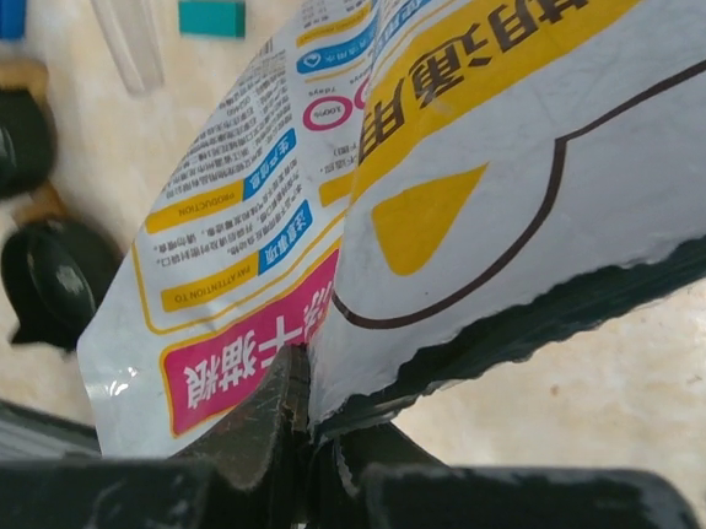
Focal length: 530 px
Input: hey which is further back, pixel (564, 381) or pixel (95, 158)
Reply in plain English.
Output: Pixel (95, 158) sits farther back.
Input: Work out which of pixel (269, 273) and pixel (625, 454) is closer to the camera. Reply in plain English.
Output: Should be pixel (269, 273).
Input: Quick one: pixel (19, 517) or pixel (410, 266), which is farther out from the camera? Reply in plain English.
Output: Pixel (410, 266) is deeper.
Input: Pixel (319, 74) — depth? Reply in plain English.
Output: Roughly 18.2 cm from the viewpoint.
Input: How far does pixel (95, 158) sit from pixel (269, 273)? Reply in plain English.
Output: About 39.6 cm.
